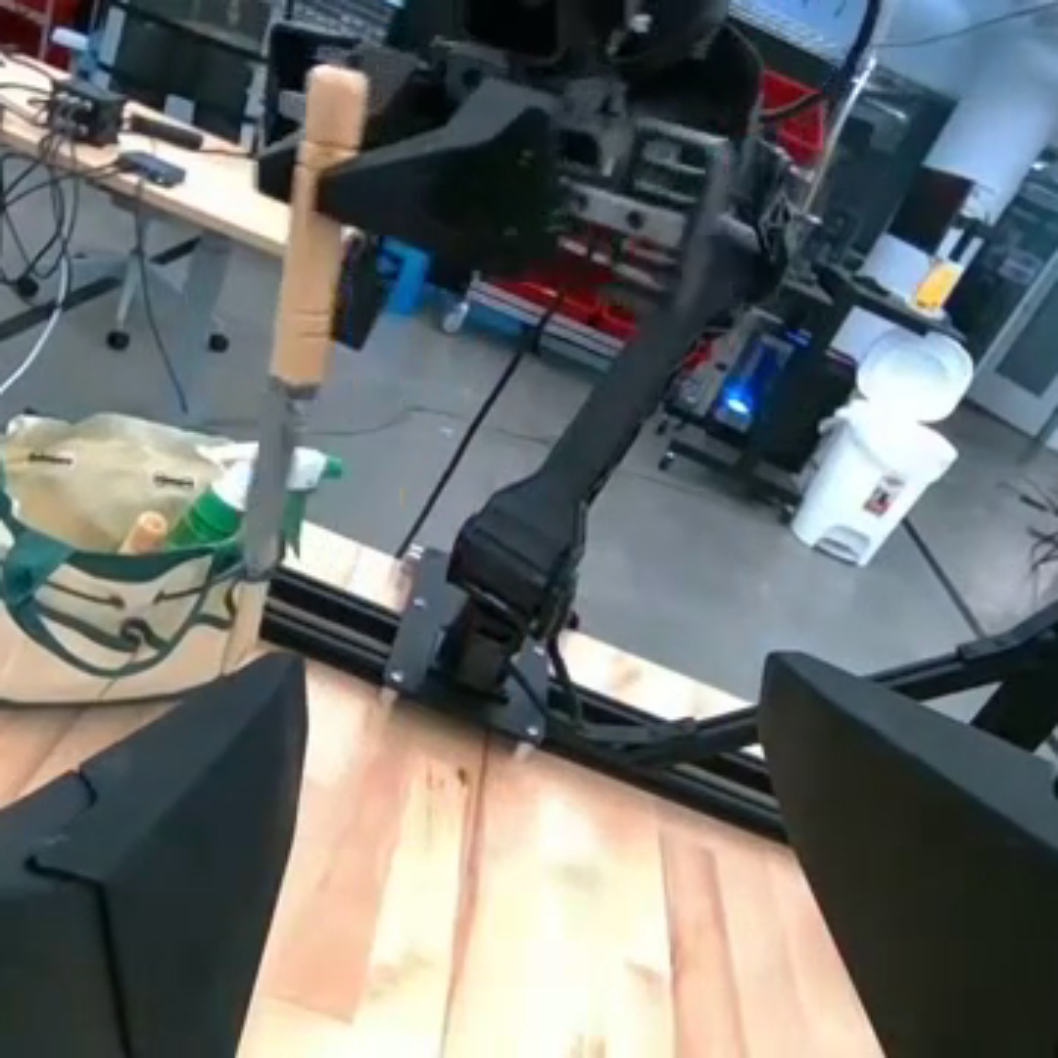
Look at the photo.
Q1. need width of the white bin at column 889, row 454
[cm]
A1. I'd say 38.6 centimetres.

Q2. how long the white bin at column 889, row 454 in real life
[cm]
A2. 59.6 centimetres end to end.

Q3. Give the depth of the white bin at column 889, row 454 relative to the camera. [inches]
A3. 141.1 inches, roughly.

